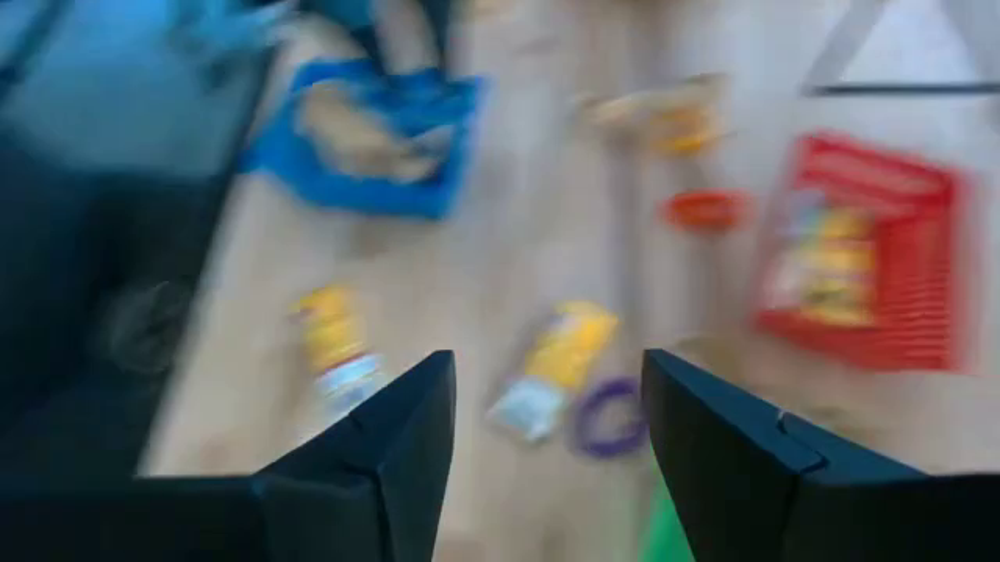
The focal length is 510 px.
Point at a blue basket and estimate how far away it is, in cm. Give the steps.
Position in the image: (278, 153)
Opposite edges: (270, 122), (471, 153)
Span in the image = sqrt((471 - 270)^2 + (153 - 122)^2) = 203 px
Physical span: about 15.8 cm
Distance = focal length * physical span / span in the image = 510 * 15.8 / 203 = 39.7 cm
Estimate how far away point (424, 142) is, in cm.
38.6
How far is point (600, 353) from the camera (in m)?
0.355
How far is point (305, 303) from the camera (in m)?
0.356
